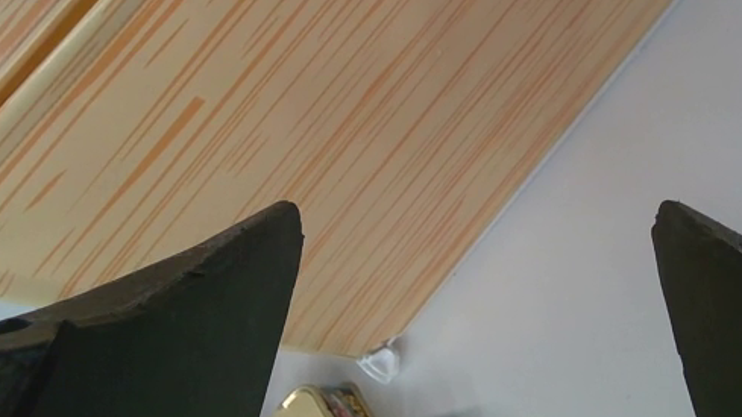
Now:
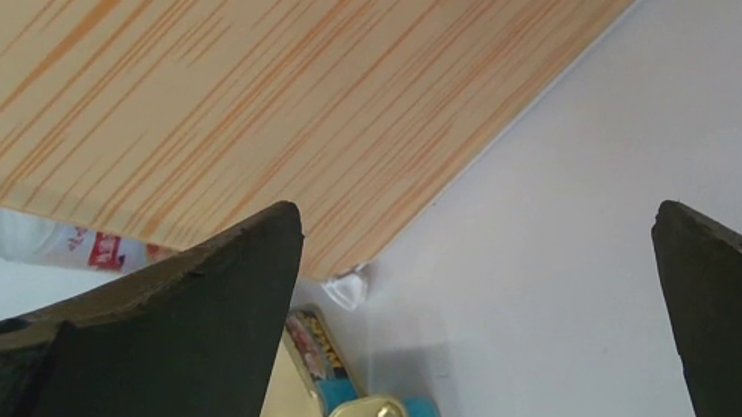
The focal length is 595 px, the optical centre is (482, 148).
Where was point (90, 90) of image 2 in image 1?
[156, 206]
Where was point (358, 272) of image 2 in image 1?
[390, 346]
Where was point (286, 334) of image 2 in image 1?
[327, 412]
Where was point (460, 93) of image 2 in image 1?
[468, 170]
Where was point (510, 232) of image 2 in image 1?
[528, 293]
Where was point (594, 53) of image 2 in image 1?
[585, 119]
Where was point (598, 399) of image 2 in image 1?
out of view
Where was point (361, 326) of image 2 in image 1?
[397, 398]
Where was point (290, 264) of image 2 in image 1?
on the gripper
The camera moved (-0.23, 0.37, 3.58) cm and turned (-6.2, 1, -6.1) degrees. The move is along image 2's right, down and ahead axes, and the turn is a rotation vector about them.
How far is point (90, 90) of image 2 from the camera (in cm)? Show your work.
Same point in image 1: (156, 206)
Lens distortion: small
With the camera's turn undone = (156, 206) rotated by (6.2, -1, 6.1) degrees = (142, 106)
Parallax in x = 142 - 90 = 52 px
Pixels from centre = 142 - 482 = -340 px
Depth = (focal length × move right - pixels from centre × move ahead) / parallax = (595 × (-0.23) - (-340) × 3.58) / 52 = (-136.85 - (-1217.2)) / 52 = 1080.35 / 52 = 20.8 cm
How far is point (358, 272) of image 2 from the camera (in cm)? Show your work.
Same point in image 1: (390, 346)
Lens distortion: small
With the camera's turn undone = (390, 346) rotated by (6.2, -1, 6.1) degrees = (365, 266)
Parallax in x = 365 - 358 = 7 px, too small to triangulate
Depth by eye ≈ 40.7 cm
